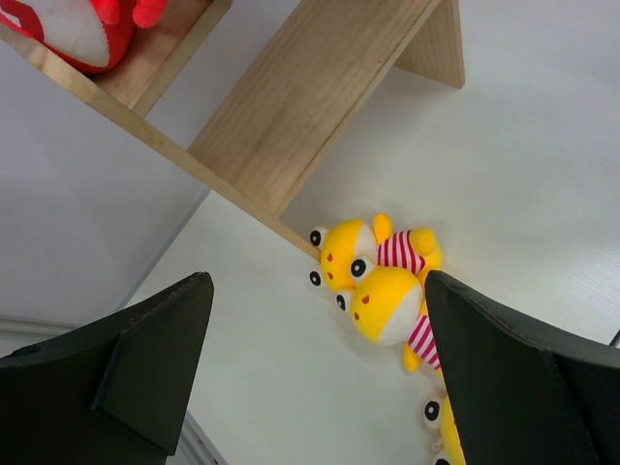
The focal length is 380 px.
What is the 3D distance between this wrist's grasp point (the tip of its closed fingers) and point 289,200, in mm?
325

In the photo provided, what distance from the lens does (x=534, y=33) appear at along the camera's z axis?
0.63 m

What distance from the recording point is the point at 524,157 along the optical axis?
57.0cm

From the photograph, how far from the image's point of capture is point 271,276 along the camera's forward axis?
679mm

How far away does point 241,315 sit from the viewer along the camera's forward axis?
67.9 centimetres

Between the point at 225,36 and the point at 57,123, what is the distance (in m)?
0.32

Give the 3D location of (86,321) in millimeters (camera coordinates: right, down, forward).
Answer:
(-472, 182, 774)

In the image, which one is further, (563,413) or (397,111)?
(397,111)

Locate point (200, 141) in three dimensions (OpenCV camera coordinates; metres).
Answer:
(-0.168, -0.133, 0.551)

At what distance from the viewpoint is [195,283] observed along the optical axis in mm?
131

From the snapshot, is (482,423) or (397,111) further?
(397,111)

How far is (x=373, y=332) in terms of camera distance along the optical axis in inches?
19.03

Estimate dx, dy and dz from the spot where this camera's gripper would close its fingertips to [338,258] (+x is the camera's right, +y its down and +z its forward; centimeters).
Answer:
(3.3, 1.7, 39.3)

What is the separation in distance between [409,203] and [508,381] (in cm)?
55.4

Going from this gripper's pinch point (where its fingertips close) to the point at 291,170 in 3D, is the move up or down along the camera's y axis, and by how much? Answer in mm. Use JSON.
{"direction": "up", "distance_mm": 97}

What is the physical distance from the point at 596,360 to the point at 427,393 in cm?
50.8

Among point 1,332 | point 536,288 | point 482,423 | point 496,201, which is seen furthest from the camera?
point 1,332

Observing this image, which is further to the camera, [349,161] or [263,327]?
[349,161]

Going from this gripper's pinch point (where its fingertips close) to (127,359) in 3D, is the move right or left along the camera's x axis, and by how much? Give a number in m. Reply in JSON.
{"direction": "left", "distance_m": 0.044}

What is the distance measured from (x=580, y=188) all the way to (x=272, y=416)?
0.57m

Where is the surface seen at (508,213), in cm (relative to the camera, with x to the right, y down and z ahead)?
(28.4, -2.9, 55.3)

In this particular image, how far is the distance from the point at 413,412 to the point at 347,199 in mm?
351

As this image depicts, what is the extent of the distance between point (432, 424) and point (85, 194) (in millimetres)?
647

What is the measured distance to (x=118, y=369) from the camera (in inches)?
3.24

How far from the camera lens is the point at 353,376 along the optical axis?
0.57 m

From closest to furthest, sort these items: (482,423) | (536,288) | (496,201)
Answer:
1. (482,423)
2. (536,288)
3. (496,201)

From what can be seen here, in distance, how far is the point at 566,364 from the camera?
64 millimetres
